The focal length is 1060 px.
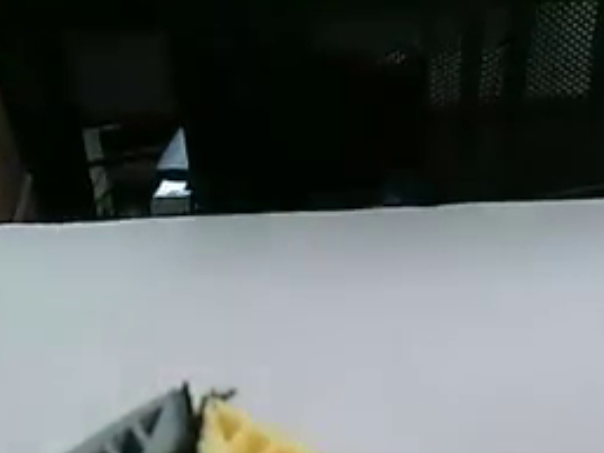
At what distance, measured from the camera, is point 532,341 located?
42.0 centimetres

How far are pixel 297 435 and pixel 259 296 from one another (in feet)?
0.336

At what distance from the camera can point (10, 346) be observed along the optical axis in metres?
0.451

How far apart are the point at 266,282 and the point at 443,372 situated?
0.344 ft

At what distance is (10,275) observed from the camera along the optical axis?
50.8cm

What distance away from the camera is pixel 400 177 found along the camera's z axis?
0.661 metres

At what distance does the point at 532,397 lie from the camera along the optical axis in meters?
0.387

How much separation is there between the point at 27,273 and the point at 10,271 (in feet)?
0.034

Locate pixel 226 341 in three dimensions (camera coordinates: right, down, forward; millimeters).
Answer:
(-31, 48, 438)

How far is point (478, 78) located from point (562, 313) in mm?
216

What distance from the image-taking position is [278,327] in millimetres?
446

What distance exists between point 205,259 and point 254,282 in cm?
3.6

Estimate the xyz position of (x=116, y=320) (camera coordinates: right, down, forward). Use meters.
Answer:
(-0.081, 0.041, 0.461)

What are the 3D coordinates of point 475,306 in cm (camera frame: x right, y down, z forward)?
(7.3, 3.4, 44.8)

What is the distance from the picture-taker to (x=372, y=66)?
62.1 cm

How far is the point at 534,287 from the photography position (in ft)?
1.504

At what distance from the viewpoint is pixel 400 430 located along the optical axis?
37.5cm

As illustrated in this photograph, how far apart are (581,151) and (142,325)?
1.021 ft
